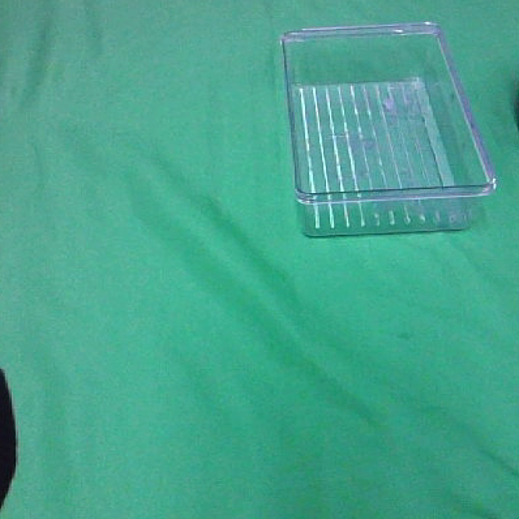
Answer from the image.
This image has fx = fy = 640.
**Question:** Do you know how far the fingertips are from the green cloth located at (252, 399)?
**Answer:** About 0.271 m

